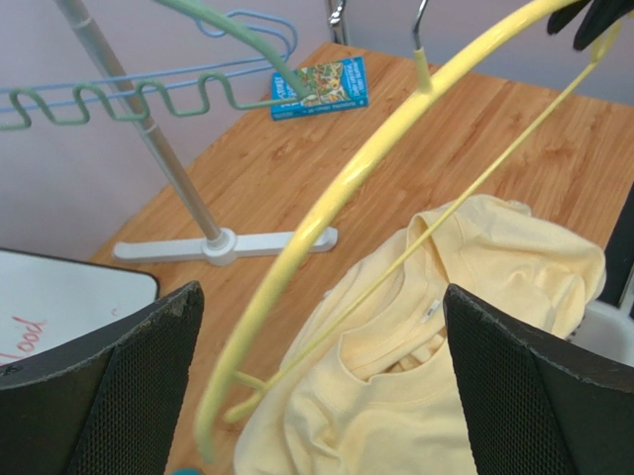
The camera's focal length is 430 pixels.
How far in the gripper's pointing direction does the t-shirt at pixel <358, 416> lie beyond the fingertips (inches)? Around 1 in forward.
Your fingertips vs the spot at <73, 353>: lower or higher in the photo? In the photo, the fingertips appear higher than the spot at <73, 353>.
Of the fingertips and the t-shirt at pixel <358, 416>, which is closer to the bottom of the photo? The t-shirt at pixel <358, 416> is closer to the bottom edge than the fingertips.
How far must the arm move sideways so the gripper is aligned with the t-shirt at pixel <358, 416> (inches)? Roughly 1 in to the right for the t-shirt at pixel <358, 416>.
